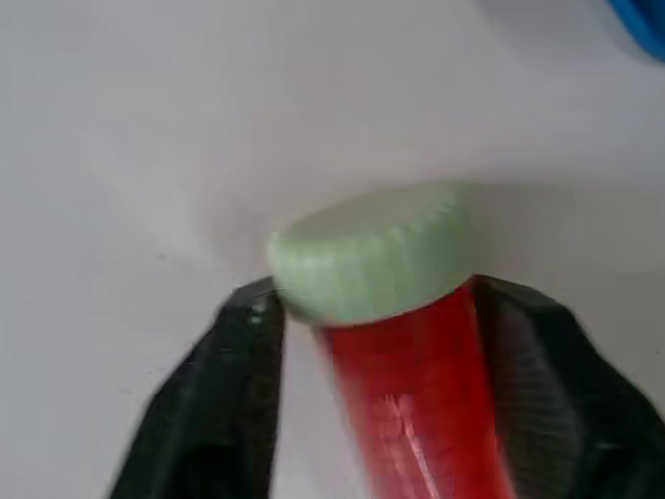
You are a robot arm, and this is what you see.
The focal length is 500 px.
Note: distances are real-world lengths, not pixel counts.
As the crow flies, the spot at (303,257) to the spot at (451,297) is 28 millimetres.
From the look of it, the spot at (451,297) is 91 millimetres from the camera.
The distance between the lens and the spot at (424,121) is 100 millimetres.
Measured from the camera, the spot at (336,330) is 93 millimetres away.
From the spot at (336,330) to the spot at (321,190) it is 29 millimetres.
